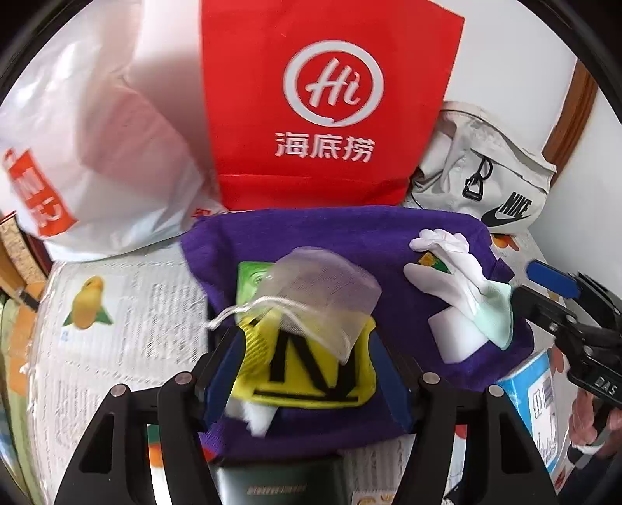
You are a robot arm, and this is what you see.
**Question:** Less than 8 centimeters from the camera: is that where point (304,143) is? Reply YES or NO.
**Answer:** NO

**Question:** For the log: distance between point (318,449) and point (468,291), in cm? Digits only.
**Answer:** 18.1

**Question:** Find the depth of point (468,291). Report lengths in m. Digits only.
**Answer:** 0.185

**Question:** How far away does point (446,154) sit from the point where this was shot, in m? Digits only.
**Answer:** 0.244

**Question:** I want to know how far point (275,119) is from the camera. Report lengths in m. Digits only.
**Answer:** 0.181

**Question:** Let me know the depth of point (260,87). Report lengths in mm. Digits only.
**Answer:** 154

